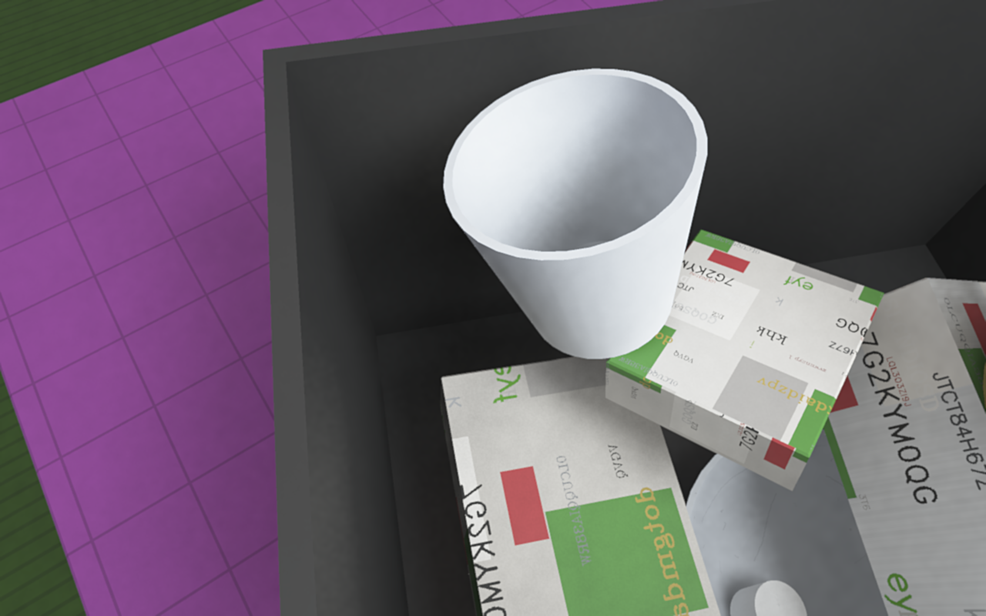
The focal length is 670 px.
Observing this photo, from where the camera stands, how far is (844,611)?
34.7 centimetres

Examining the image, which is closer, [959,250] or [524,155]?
[524,155]

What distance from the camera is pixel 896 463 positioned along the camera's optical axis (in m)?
0.274

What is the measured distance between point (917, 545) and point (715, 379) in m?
0.112

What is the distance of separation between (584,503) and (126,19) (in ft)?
5.905

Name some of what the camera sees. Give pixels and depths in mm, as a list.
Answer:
- box (747,356): 254 mm

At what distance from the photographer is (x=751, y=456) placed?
0.245 m

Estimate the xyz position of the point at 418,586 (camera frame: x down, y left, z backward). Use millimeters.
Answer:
(149, 40, -356)

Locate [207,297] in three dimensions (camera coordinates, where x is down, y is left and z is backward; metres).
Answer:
(-0.007, 0.191, -0.447)

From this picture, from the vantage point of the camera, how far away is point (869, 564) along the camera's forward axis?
1.164 feet

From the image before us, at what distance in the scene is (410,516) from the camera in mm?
374

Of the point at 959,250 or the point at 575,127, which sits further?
the point at 959,250

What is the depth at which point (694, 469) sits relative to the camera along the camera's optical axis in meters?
0.388

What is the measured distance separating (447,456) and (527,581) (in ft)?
0.390

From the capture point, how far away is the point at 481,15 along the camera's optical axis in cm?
59.0

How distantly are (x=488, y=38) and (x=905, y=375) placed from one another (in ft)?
0.700

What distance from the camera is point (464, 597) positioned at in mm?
354

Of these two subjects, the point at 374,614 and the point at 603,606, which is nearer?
the point at 374,614
